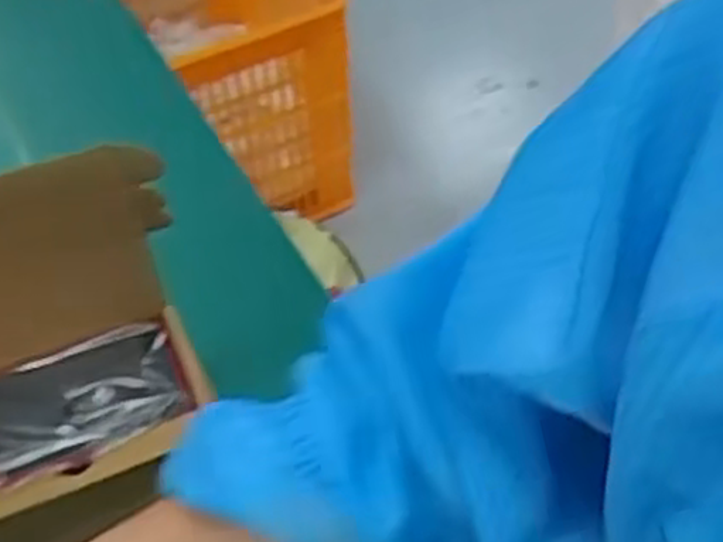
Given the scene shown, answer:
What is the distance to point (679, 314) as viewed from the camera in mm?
245

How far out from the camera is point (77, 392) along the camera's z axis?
1.653 ft

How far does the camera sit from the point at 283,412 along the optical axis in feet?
1.283

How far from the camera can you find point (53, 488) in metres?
0.473

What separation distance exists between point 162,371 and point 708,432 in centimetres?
31.3

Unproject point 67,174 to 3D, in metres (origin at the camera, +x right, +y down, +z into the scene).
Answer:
(-0.131, -0.043, 0.469)

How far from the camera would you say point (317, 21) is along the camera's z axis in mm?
1585

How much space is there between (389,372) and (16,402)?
218 mm

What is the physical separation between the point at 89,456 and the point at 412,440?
180 mm

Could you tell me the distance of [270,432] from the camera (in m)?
0.386

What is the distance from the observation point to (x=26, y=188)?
465 millimetres

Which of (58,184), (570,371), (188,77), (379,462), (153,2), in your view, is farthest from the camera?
(153,2)

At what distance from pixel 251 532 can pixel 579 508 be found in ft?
0.372

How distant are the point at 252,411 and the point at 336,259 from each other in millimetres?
775

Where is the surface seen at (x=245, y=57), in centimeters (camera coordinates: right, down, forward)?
(-16.6, -30.7, 151.0)

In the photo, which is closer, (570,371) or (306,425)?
(570,371)

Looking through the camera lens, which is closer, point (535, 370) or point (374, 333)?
point (535, 370)

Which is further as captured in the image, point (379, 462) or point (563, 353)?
point (379, 462)

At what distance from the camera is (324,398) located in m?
0.379

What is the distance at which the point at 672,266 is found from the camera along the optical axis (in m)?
0.245

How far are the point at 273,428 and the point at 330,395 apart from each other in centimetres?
2.6

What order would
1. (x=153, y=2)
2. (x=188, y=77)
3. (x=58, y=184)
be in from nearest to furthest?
(x=58, y=184) < (x=188, y=77) < (x=153, y=2)

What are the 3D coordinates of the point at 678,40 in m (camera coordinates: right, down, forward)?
(0.076, -0.055, 0.250)
